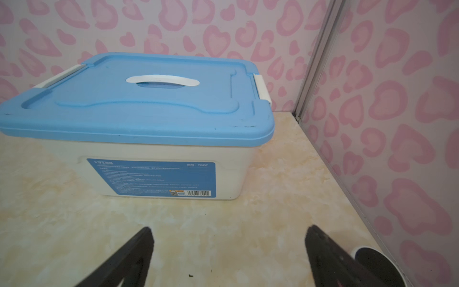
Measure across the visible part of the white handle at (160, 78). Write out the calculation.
Actual span ≈ 11.6 cm
Opposite edges: (128, 77), (199, 81)
Apparent span = sqrt((199 - 128)^2 + (81 - 77)^2) = 71 px
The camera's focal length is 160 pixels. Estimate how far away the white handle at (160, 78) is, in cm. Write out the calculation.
Distance from the camera = focal length * actual span / apparent span = 160 * 11.6 / 71 = 26.1 cm
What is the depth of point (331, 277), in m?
0.075
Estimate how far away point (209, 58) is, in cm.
34.2
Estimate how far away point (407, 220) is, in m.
0.286
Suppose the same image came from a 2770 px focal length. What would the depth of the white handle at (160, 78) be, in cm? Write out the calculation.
Distance from the camera = focal length * actual span / apparent span = 2770 * 11.6 / 71 = 452.6 cm
